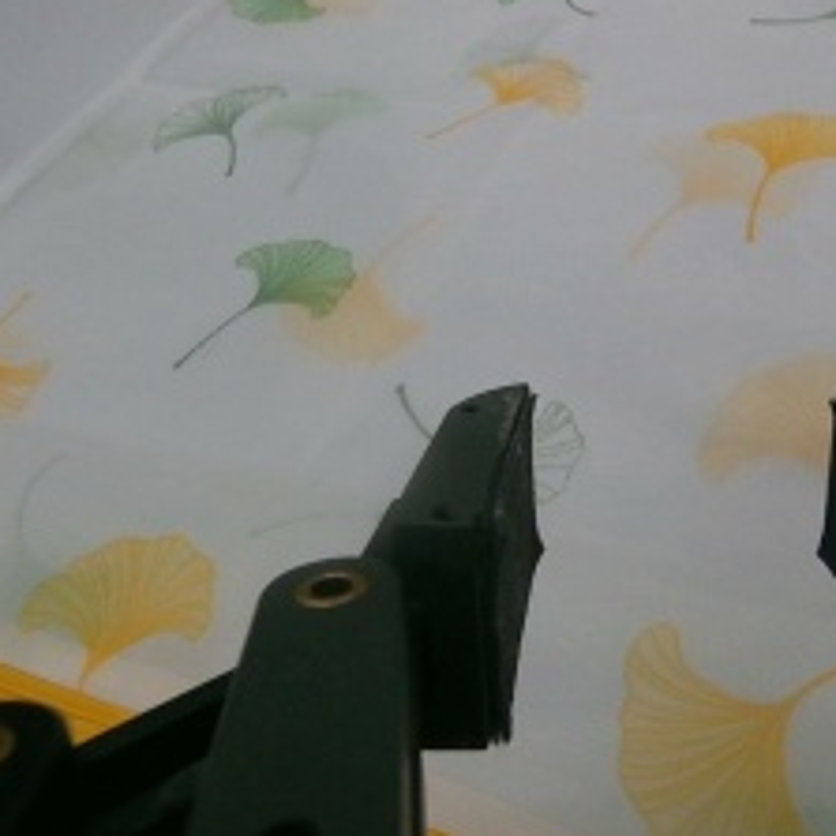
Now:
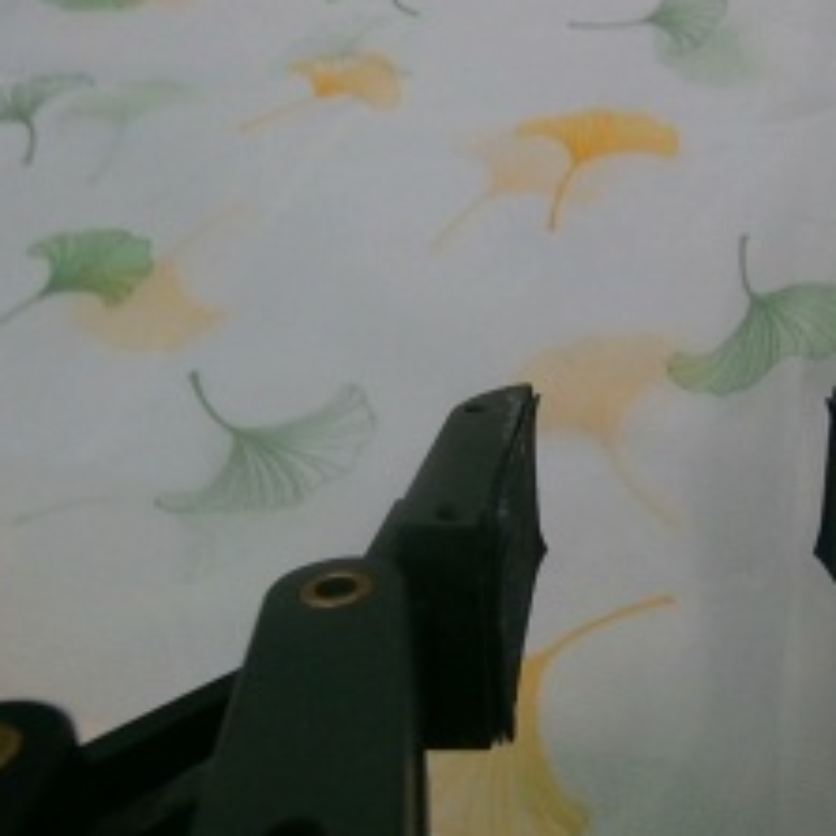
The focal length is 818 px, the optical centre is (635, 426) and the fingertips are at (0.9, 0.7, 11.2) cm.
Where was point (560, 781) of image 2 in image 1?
out of view
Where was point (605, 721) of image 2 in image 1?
out of view
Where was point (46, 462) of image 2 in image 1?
[270, 474]
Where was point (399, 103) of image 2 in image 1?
[581, 108]
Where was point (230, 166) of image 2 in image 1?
[420, 176]
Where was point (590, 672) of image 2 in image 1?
out of view
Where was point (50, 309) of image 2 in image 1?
[261, 320]
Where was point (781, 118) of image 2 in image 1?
out of view
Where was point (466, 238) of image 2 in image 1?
[662, 249]
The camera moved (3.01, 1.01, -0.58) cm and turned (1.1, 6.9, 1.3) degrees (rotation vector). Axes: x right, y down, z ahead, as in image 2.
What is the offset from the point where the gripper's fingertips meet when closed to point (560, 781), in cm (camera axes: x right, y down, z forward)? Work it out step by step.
In image 1: out of view, so can't triangulate
Depth ≈ 15.3 cm
Right of the camera = (x − centre x) × depth ÷ focal length = (560 − 635) × 15.3 ÷ 818 = -1.4 cm
Down from the camera = (y − centre y) × depth ÷ focal length = (781 − 426) × 15.3 ÷ 818 = 6.6 cm
Offset = (right, down, depth) − fingertips = (-1.4, 6.6, 15.3) − (0.9, 0.7, 11.2) = (-2.3, 5.9, 4.1) cm
Is that point where the fingertips would close? no
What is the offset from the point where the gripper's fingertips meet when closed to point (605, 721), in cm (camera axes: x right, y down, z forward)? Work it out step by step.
In image 1: out of view, so can't triangulate
Depth ≈ 15.8 cm
Right of the camera = (x − centre x) × depth ÷ focal length = (605 − 635) × 15.8 ÷ 818 = -0.6 cm
Down from the camera = (y − centre y) × depth ÷ focal length = (721 − 426) × 15.8 ÷ 818 = 5.7 cm
Offset = (right, down, depth) − fingertips = (-0.6, 5.7, 15.8) − (0.9, 0.7, 11.2) = (-1.5, 5.0, 4.6) cm
Is that point where the fingertips would close? no
